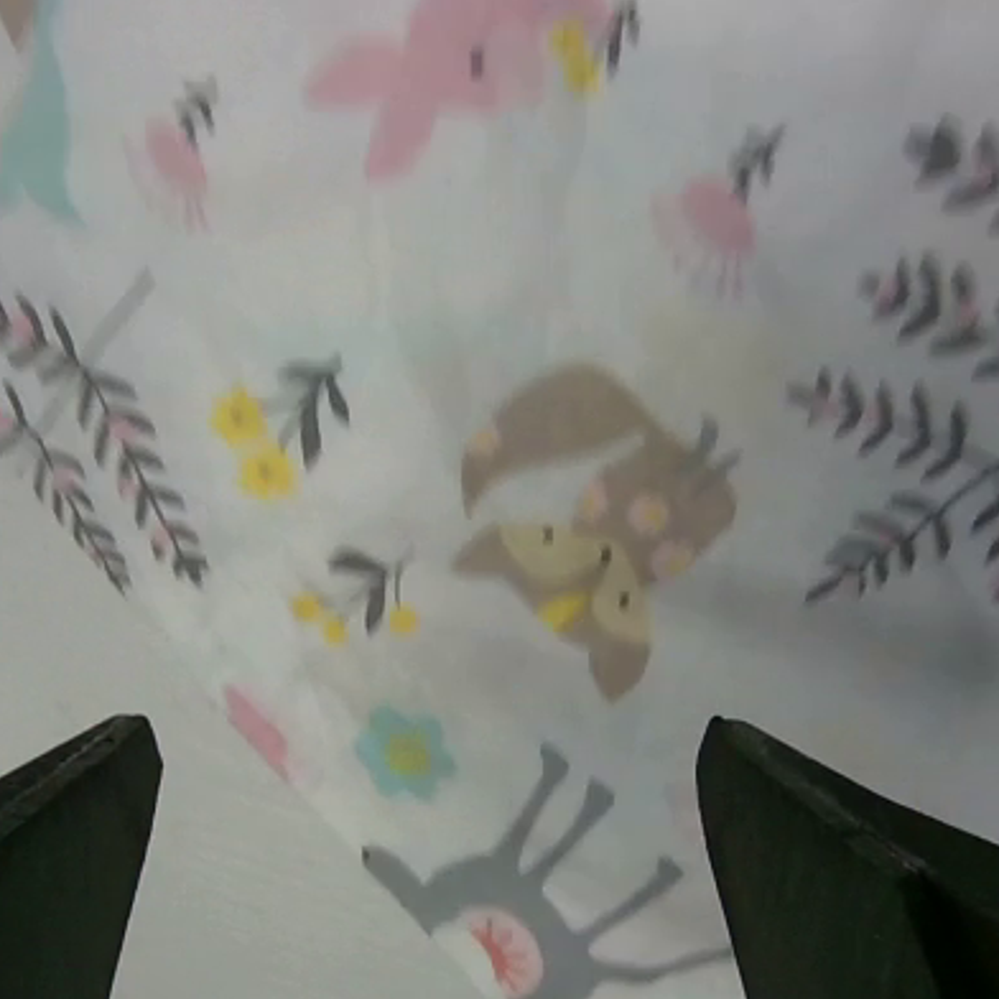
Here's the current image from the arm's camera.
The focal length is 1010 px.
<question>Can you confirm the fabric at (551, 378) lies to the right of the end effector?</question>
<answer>yes</answer>
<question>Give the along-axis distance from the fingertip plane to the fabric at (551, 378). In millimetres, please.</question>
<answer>The fabric at (551, 378): 86 mm.</answer>
